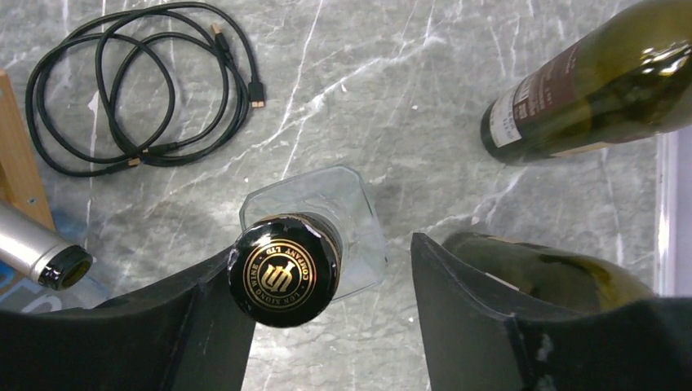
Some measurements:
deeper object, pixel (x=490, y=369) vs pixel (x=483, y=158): Pixel (x=483, y=158).
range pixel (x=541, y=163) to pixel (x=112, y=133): 44.9 cm.
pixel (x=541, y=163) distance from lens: 37.4 cm.
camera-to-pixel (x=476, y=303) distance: 7.5 cm.
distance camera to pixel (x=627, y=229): 37.3 cm.
